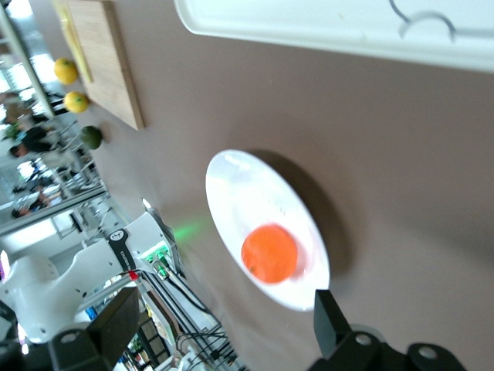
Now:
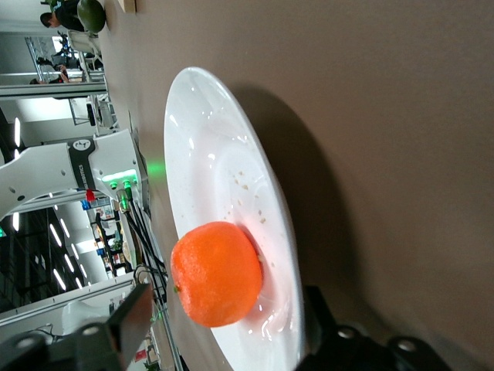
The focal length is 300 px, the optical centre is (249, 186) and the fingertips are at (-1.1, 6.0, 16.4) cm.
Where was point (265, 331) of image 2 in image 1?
[304, 272]
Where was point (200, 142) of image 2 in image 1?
[232, 188]
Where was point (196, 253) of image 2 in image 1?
[257, 244]
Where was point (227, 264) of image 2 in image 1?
[275, 243]
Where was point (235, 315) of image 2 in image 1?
[287, 272]
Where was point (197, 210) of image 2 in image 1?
[241, 231]
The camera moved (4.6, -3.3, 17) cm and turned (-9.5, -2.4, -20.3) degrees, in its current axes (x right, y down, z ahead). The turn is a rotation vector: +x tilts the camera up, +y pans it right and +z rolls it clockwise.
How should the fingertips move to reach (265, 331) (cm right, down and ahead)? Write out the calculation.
Same point in image 1: (304, 272)
Lens distortion: small
Corrected for the turn = (304, 272) rotated by (9.5, 2.4, 20.3) degrees = (291, 237)
Parallax in y = 237 - 331 = -94 px
Pixels from centre = 237 - 186 = 51 px
Depth = (focal length * move down - pixels from centre * move ahead) / parallax = (300 * (-3.3) - 51 * 17) / (-94) = (-990 - 867) / (-94) = -1857 / (-94) = 19.8 cm
Right of the camera = (x - centre x) * depth / focal length = (265 - 249) * 19.8 / 300 = 1.1 cm
Down from the camera = (y - centre y) * depth / focal length = (331 - 186) * 19.8 / 300 = 9.6 cm
From the fingertips = (right, down, depth) - fingertips = (1.1, 9.6, 19.8) - (-1.1, 6.0, 16.4) = (2.2, 3.6, 3.4) cm
Between the fingers? no
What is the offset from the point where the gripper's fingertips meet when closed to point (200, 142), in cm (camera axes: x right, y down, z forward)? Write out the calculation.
Same point in image 1: (232, 188)
Lens distortion: small
Corrected for the turn = (232, 188) rotated by (9.5, 2.4, 20.3) degrees = (253, 135)
Parallax in x = 253 - 200 = 53 px
Pixels from centre = 253 - 249 = 4 px
Depth = (focal length * move right - pixels from centre * move ahead) / parallax = (300 * 4.6 - 4 * 17) / 53 = (1380 - 68) / 53 = 1312 / 53 = 24.8 cm
Right of the camera = (x - centre x) * depth / focal length = (200 - 249) * 24.8 / 300 = -4.1 cm
Down from the camera = (y - centre y) * depth / focal length = (142 - 186) * 24.8 / 300 = -3.6 cm
From the fingertips = (right, down, depth) - fingertips = (-4.1, -3.6, 24.8) - (-1.1, 6.0, 16.4) = (-3.0, -9.6, 8.4) cm
Between the fingers? no
